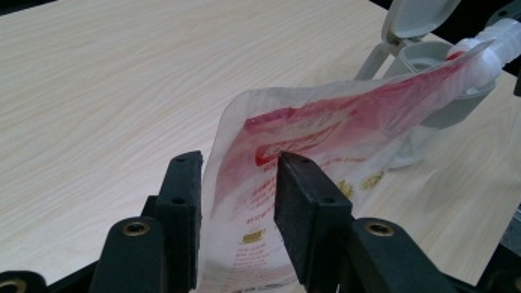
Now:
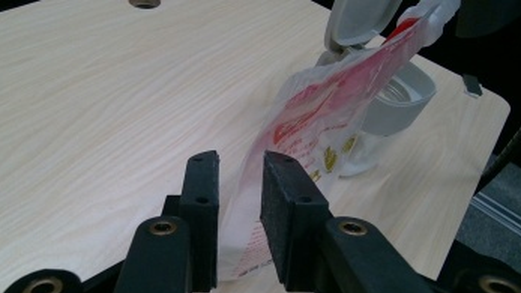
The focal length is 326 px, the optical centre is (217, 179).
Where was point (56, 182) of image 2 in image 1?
[116, 156]
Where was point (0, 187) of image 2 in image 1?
[67, 157]
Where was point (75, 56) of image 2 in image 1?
[132, 41]
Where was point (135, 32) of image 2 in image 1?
[188, 21]
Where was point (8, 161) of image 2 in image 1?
[73, 134]
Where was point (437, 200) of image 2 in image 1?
[485, 198]
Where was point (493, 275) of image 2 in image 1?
on the gripper
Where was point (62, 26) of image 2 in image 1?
[120, 13]
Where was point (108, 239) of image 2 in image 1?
hidden
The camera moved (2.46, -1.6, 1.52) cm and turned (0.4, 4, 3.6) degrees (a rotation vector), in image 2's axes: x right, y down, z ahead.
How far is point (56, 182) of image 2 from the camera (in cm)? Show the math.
Same point in image 1: (116, 156)
Lens distortion: small
Without the rotation = (116, 156) rotated by (-0.4, -4, -3.6) degrees = (89, 165)
Disparity in x = 89 - 56 = 33 px
Pixels from centre = 89 - 217 = -128 px
Depth = (focal length * move right - pixels from centre * move ahead) / disparity = (326 * 2.46 - (-128) * 1.52) / 33 = (801.96 - (-194.56)) / 33 = 996.52 / 33 = 30.2 cm
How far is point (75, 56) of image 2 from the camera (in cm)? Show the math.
Same point in image 1: (132, 41)
Lens distortion: small
Without the rotation = (132, 41) rotated by (-0.4, -4, -3.6) degrees = (99, 47)
Disparity in x = 99 - 75 = 24 px
Pixels from centre = 99 - 217 = -118 px
Depth = (focal length * move right - pixels from centre * move ahead) / disparity = (326 * 2.46 - (-118) * 1.52) / 24 = (801.96 - (-179.36)) / 24 = 981.32 / 24 = 40.9 cm
